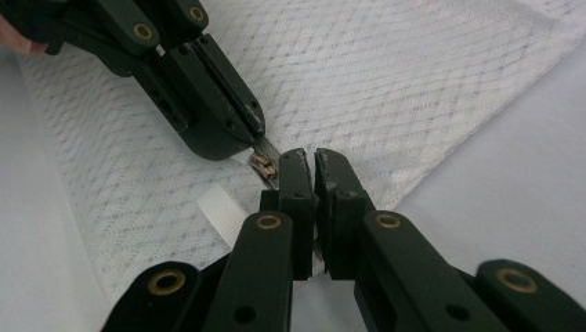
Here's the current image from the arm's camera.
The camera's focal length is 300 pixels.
[INFO] the point at x=502, y=118 depth (from camera) (cm): 11.4
[INFO] camera-nearest of the point at x=344, y=28 and the point at x=353, y=127: point at x=353, y=127
[INFO] depth reading for the point at x=471, y=54 (cm): 12.9
[INFO] greater camera distance (the point at x=279, y=24, the point at x=400, y=112): point at x=279, y=24
[INFO] the point at x=471, y=54 / the point at x=502, y=118 distance (cm): 3.3
[INFO] est. distance the point at x=344, y=28 to the point at x=279, y=24 (cm): 3.3
